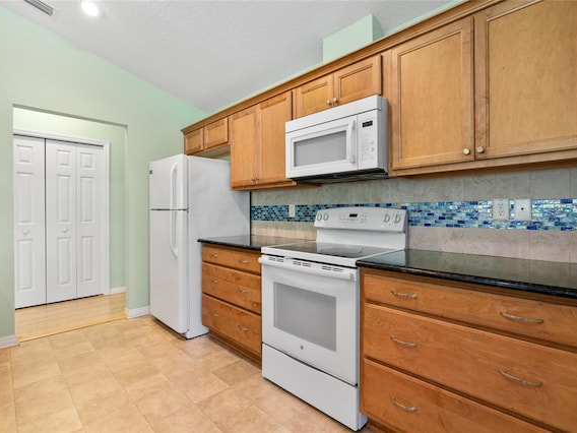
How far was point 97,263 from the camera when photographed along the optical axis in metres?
4.45

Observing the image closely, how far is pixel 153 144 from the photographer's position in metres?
3.70

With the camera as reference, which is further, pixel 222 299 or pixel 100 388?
pixel 222 299

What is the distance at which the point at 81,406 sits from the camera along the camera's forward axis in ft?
6.30

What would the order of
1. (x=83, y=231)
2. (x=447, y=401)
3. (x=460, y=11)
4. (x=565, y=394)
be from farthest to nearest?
(x=83, y=231), (x=460, y=11), (x=447, y=401), (x=565, y=394)

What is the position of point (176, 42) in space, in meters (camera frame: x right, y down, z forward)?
(-1.02, -1.58, 2.90)

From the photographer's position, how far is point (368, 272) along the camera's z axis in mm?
1569

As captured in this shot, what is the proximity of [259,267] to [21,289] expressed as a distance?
3459 millimetres

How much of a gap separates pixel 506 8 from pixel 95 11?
3.04 m

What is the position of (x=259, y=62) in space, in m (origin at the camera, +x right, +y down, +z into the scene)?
(-0.26, -1.41, 2.91)

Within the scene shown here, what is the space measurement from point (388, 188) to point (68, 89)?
3.19 meters

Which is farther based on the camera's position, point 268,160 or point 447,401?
point 268,160

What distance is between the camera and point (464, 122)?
152cm

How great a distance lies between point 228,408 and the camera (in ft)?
6.10

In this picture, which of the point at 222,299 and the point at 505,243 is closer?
the point at 505,243

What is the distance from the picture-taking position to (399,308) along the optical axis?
1448mm

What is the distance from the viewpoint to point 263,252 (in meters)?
2.14

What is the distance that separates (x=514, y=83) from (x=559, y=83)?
162mm

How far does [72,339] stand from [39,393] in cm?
92

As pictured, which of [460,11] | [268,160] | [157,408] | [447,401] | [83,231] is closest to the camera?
[447,401]

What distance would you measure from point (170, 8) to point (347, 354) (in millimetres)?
2803

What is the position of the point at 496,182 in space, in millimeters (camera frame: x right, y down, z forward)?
(1132, -185, 1672)

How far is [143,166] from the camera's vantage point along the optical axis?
143 inches
